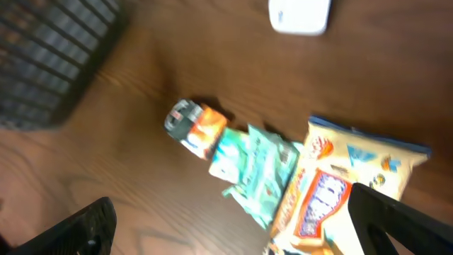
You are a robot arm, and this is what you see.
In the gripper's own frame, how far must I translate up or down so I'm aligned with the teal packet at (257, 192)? down 12.5 centimetres
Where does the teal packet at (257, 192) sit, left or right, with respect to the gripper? right
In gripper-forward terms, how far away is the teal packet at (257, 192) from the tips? about 15.8 centimetres
